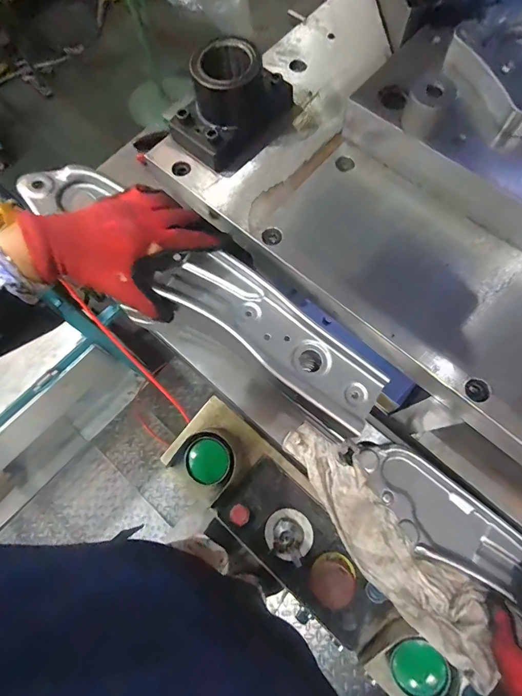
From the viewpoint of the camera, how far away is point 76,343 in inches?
40.08

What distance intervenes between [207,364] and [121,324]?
2.966 feet

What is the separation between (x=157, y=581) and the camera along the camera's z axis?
0.22m

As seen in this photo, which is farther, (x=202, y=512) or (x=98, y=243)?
(x=202, y=512)

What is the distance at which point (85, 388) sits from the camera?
1.16 metres

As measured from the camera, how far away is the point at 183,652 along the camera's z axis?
7.73 inches

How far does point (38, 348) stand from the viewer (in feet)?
3.36

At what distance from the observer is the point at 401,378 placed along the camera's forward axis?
534mm

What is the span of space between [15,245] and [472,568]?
61.8cm

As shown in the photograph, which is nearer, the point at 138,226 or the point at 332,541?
the point at 138,226

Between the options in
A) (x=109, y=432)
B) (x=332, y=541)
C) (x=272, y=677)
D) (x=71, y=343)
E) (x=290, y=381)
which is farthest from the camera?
(x=109, y=432)

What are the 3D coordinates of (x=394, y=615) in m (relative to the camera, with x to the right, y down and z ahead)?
(0.182, 0.366, 0.516)

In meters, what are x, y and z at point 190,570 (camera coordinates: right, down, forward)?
(-0.046, 0.146, 0.247)

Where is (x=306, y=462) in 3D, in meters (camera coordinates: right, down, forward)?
(0.065, 0.161, 0.533)

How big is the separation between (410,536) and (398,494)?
52 millimetres

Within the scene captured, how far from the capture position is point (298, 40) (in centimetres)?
46.9

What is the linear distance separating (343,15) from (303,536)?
0.70 m

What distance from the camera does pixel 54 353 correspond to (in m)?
1.02

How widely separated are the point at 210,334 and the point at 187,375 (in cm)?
96.8

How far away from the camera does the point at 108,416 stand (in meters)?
1.54

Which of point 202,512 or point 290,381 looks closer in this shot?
point 290,381

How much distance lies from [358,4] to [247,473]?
2.159ft

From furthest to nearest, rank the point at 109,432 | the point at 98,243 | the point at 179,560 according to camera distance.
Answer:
the point at 109,432, the point at 98,243, the point at 179,560
